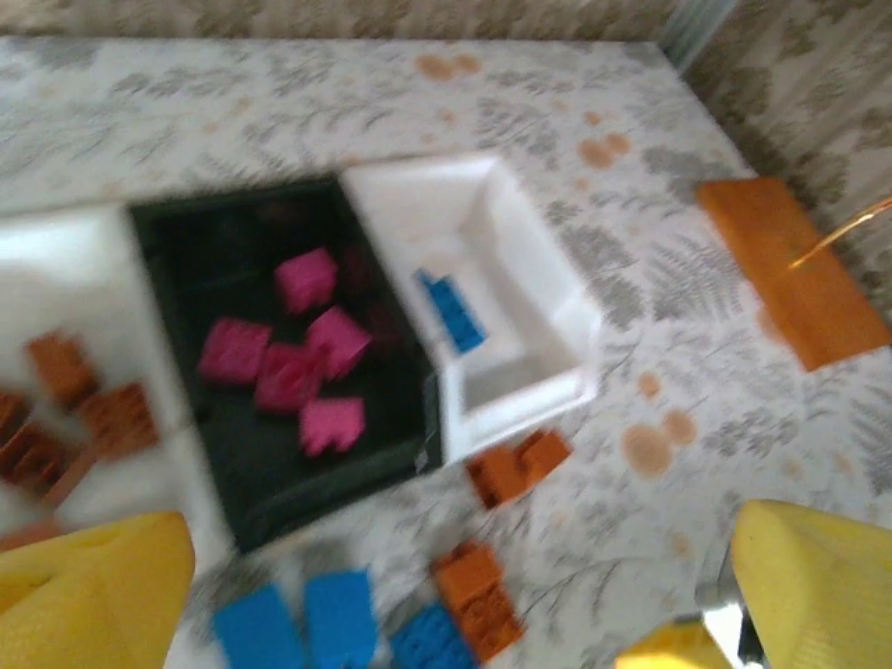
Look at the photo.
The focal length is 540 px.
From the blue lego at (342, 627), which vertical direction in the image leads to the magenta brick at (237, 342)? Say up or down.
Up.

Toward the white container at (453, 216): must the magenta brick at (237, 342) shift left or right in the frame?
Right.

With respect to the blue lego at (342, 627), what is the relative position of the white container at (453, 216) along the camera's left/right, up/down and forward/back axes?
54 millimeters to the right; 230 millimeters up; 157 millimeters forward.

